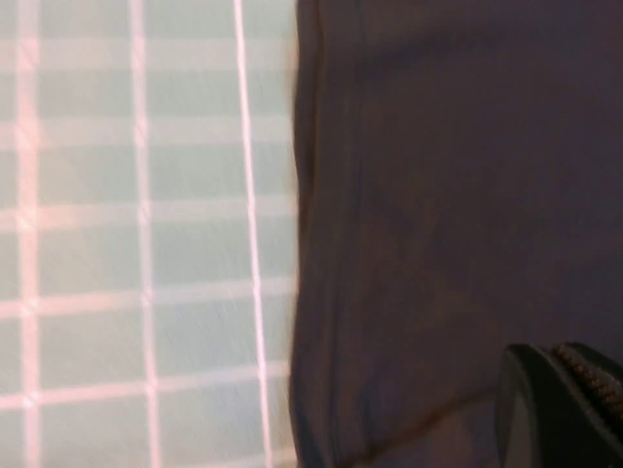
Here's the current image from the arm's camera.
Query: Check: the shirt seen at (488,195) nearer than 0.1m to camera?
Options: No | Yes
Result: No
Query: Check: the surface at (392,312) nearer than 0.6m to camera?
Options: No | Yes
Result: Yes
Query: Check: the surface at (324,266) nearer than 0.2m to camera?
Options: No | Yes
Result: No
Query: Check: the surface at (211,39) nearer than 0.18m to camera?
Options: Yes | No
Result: No
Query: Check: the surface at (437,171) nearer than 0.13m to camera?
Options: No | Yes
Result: No
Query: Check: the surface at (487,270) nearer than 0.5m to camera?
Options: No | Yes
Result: Yes
